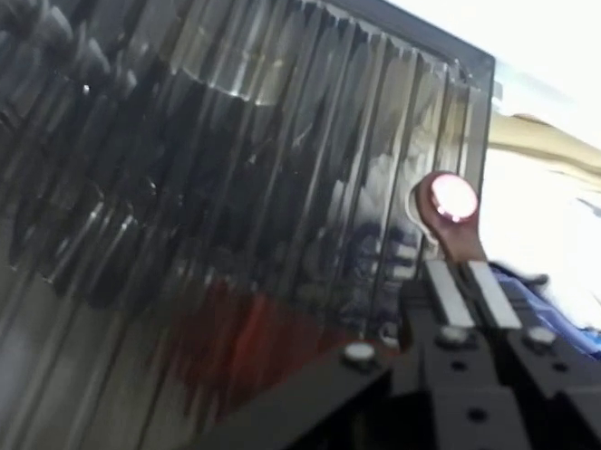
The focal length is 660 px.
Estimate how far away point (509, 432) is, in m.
0.094
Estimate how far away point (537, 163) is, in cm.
29.6
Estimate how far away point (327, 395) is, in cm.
10.8
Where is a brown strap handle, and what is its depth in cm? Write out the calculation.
Location: (466, 243)
Endpoints: (418, 221), (478, 214)
Apparent size = sqrt((478 - 418)^2 + (221 - 214)^2) = 60 px
True size: about 1.7 cm
Distance = focal length * true size / apparent size = 660 * 1.7 / 60 = 18.7 cm
